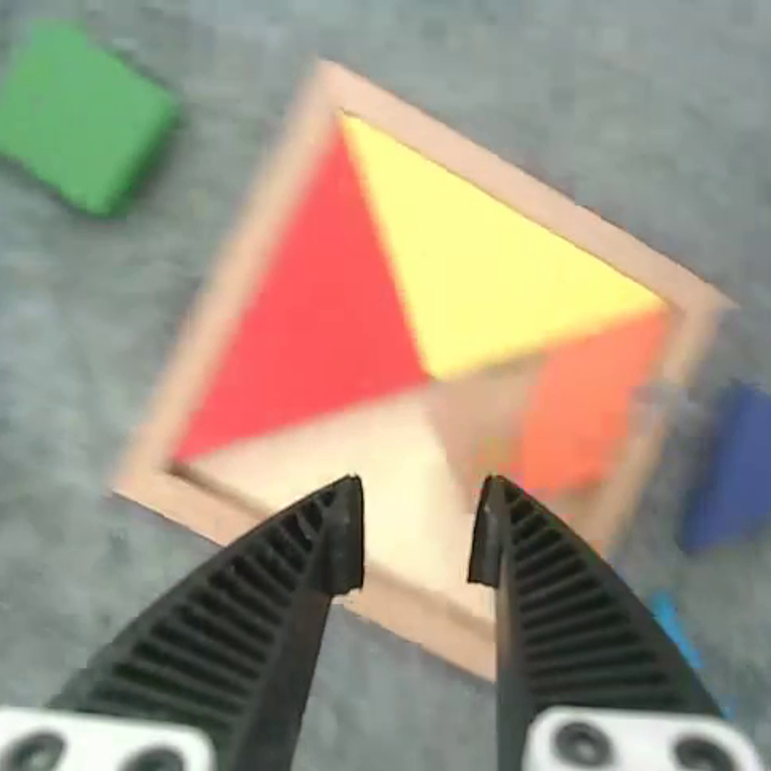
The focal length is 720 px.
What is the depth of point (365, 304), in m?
0.197
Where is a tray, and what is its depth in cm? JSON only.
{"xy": [232, 293], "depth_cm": 19.4}
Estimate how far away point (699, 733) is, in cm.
7.4
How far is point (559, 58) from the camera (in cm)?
20.8
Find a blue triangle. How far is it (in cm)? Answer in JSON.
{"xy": [765, 458], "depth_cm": 21.1}
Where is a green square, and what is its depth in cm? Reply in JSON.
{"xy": [76, 113], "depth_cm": 18.9}
